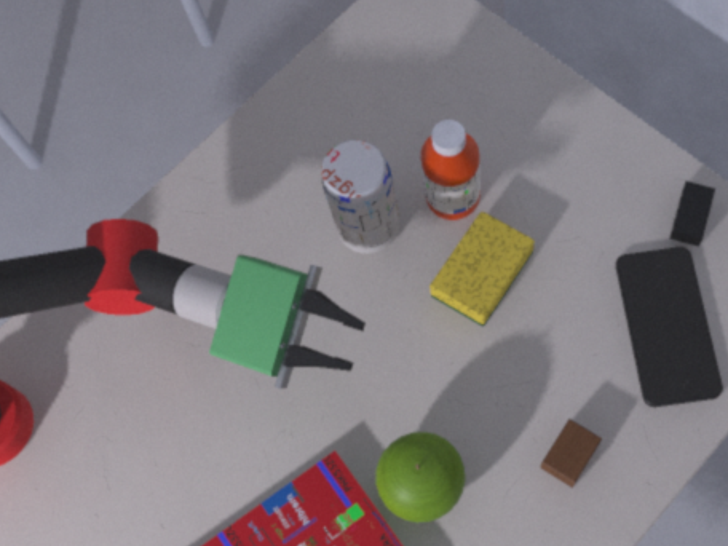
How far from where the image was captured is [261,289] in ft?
2.80

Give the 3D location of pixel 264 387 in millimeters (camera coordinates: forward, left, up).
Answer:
(977, 94, -108)

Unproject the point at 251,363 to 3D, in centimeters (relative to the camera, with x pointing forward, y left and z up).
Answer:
(85.2, 9.2, -7.5)

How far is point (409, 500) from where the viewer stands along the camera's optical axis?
85.6 cm

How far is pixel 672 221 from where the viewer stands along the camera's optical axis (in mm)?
994

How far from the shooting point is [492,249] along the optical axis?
97.6 centimetres

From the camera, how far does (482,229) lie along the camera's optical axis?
38.81 inches

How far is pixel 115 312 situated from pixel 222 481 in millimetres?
181

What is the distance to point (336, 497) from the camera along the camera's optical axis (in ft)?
2.98

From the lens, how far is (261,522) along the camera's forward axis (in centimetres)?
90.9

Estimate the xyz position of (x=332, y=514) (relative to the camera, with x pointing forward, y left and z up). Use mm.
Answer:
(904, 28, -214)

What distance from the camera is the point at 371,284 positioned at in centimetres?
100.5

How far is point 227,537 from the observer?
908 mm
